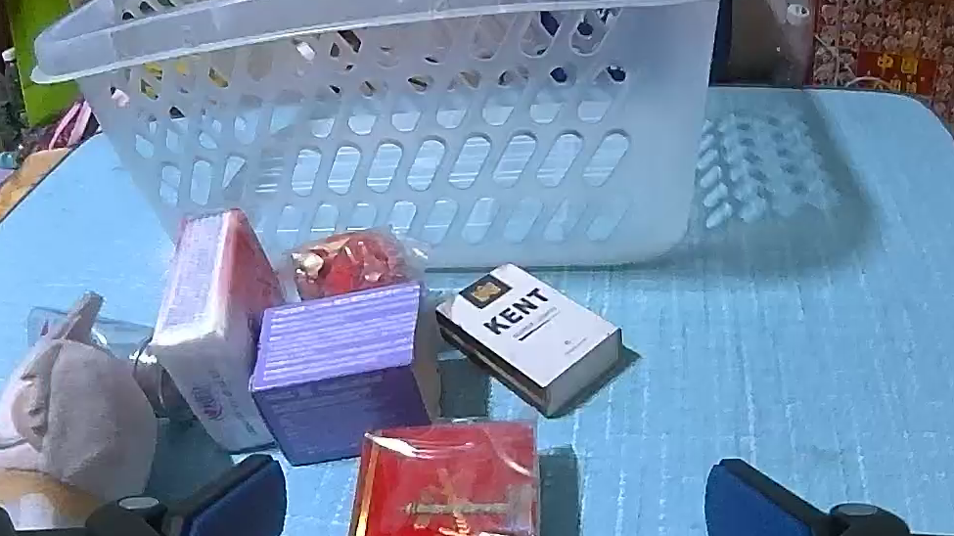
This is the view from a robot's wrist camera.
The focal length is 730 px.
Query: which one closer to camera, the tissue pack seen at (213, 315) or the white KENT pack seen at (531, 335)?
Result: The tissue pack.
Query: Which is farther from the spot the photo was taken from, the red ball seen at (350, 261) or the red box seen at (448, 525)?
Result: The red ball.
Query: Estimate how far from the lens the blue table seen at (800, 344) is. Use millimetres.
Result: 244 mm.
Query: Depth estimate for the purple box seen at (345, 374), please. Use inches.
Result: 8.1 in.
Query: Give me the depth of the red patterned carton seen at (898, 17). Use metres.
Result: 0.838 m.
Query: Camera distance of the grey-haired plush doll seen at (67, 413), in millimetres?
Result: 178 mm.
